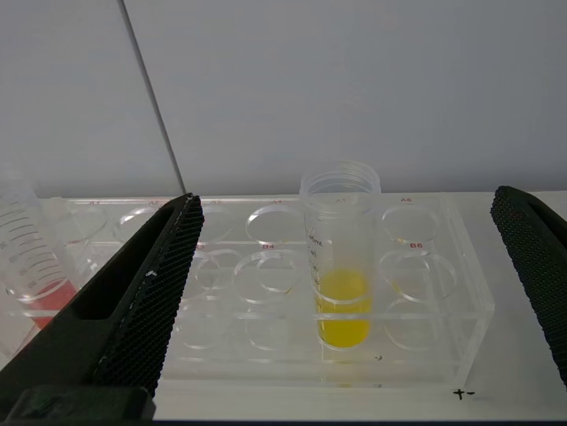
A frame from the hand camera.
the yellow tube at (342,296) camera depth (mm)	166
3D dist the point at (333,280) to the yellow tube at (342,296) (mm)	9
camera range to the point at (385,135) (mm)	316
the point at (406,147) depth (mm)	320
